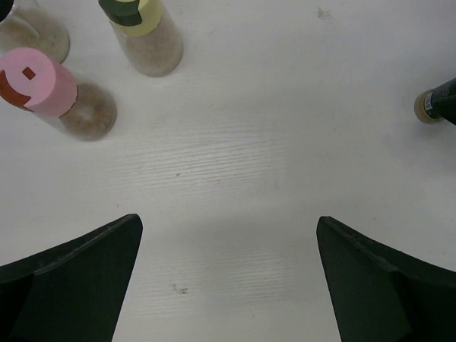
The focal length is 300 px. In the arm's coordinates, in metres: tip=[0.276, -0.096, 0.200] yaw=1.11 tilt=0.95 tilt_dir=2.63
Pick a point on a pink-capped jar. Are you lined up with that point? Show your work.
Pink-capped jar: pixel (34, 80)
Spot straight below the gripper: (223, 212)
Gap right in the image: about -0.146 m
Gap up in the image: about 0.101 m
Image right, in the arm's axes = (cos(yaw), sin(yaw)) = (cos(1.11), sin(1.11)) = (0.445, 0.896)
Image up, in the arm's axes = (-sin(yaw), cos(yaw)) = (-0.896, 0.445)
Move = gap right * image right + gap up * image up = -0.146 * (0.445, 0.896) + 0.101 * (-0.896, 0.445) = (-0.155, -0.086) m
Goal = tip + move = (0.276, -0.096) + (-0.155, -0.086) = (0.121, -0.182) m
Length of the move = sqrt((-0.155)^2 + (-0.086)^2) = 0.177 m
Lined up (within 0.02 m)? 0.177 >= 0.02, so no
